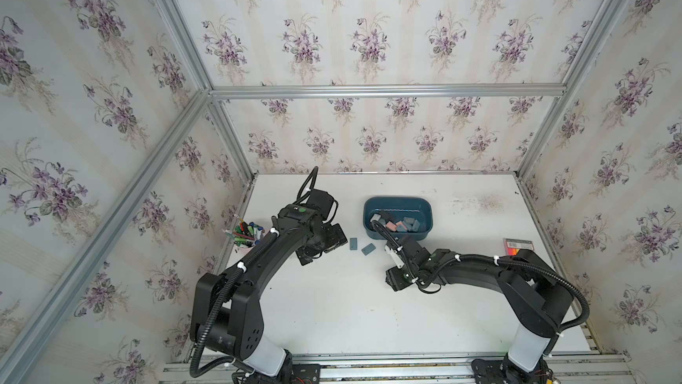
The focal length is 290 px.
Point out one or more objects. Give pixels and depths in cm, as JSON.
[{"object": "coloured pens in cup", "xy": [243, 233], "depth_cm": 89.8}]
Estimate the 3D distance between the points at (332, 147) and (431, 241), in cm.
53.8
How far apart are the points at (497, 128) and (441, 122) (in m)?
0.222
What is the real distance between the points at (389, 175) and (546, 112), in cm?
63.3
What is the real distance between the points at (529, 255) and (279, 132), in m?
0.946
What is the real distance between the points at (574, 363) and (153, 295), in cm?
113.0
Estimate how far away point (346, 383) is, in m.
0.746
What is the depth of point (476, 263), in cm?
57.8
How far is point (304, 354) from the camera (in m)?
0.796
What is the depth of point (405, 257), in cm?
72.2
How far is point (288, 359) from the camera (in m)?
0.675
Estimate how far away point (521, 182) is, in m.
1.266
